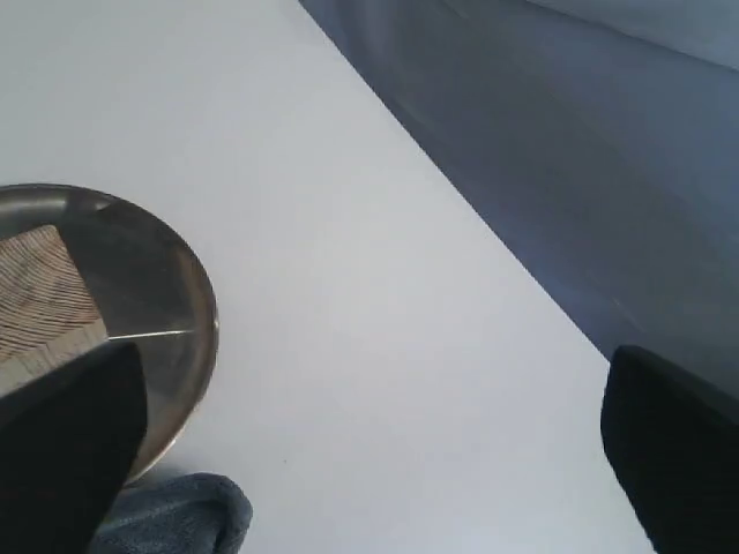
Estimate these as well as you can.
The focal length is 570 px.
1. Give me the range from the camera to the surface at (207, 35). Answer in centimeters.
Its depth is about 61.4 cm.
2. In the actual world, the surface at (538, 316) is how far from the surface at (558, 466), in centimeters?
That's roughly 13.9 cm.
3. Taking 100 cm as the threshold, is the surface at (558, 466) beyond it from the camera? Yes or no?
No.
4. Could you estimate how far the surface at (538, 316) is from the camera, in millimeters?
It's roughly 561 mm from the lens.
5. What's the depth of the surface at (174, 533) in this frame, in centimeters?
Roughly 36.7 cm from the viewpoint.
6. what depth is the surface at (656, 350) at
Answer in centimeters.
103.5 cm.
